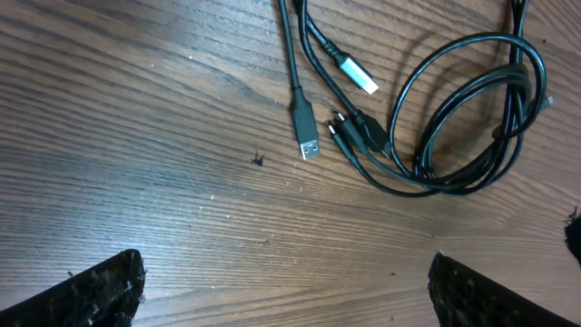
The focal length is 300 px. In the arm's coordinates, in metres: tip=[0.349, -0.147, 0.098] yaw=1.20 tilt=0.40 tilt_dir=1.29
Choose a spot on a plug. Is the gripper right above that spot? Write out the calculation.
Plug: pixel (303, 114)
Spot straight below the gripper: (224, 152)
Error right in the image ≈ 0.052 m
Error up in the image ≈ 0.020 m
Image right, in the arm's axes = (cos(yaw), sin(yaw)) = (cos(1.20), sin(1.20)) = (0.362, 0.932)
Image up, in the arm's axes = (-sin(yaw), cos(yaw)) = (-0.932, 0.362)
Move = error right × image right + error up × image up = 0.052 × (0.362, 0.932) + 0.020 × (-0.932, 0.362) = (0.000, 0.056) m
New position = tip + move = (0.349, -0.147) + (0.000, 0.056) = (0.349, -0.091) m
Length of the move = √(0.000² + 0.056²) = 0.056 m
Lined up (within 0.02 m)? 0.056 ≥ 0.02, so no
